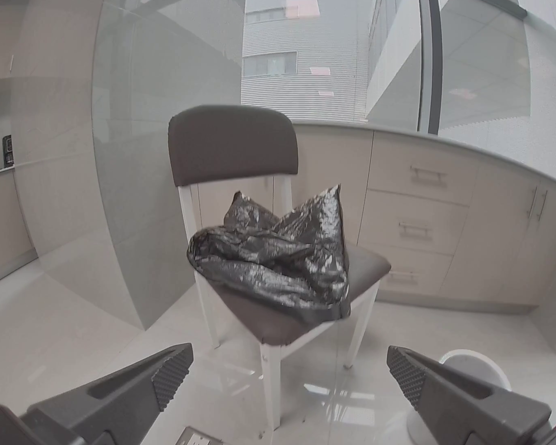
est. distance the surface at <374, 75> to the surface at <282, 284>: 1.467 m
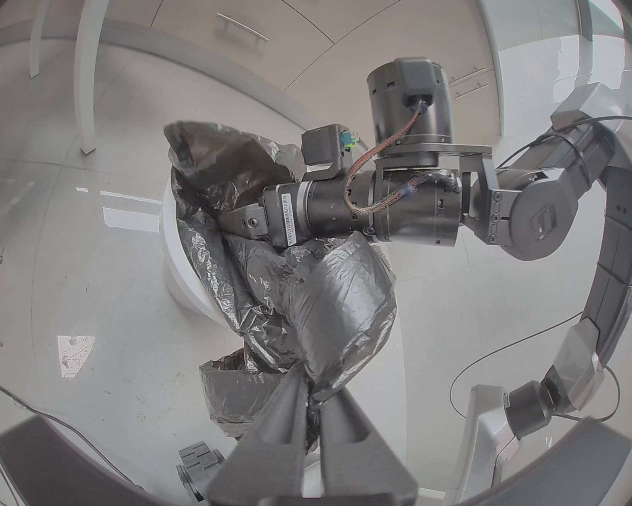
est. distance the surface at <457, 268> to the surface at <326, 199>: 0.948 m
